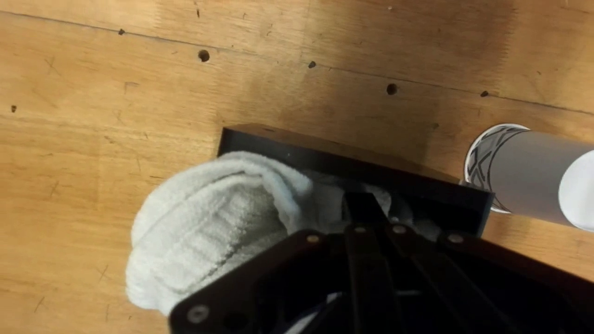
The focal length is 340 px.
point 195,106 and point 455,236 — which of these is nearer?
point 455,236

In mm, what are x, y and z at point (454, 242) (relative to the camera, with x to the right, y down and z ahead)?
(54, 25, 118)

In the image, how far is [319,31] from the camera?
0.279m

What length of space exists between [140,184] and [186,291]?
18.4 centimetres

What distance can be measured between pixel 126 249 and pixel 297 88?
0.686 feet

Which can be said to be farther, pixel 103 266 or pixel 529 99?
pixel 103 266

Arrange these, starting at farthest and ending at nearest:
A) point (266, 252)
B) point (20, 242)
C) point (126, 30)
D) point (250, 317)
point (20, 242), point (126, 30), point (266, 252), point (250, 317)

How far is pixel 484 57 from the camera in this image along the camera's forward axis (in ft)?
0.923

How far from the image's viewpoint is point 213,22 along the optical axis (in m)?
0.278

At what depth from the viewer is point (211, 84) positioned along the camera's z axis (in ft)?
0.937

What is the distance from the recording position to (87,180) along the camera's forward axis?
0.976ft

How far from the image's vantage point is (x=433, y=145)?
29.2 cm

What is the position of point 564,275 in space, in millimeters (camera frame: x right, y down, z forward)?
(79, 32, 101)

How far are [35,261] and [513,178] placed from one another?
402 mm

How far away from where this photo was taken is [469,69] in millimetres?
283

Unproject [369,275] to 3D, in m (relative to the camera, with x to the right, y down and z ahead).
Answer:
(0.020, 0.029, 0.094)

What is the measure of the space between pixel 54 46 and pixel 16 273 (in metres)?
0.207

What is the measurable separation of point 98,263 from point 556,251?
41.3cm

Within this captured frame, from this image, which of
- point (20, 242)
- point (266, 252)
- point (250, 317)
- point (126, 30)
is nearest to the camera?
point (250, 317)

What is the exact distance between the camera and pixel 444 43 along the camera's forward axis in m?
0.280

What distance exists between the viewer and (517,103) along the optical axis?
28.7cm

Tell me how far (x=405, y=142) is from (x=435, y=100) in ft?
0.139

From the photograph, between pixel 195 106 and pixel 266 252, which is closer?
pixel 266 252
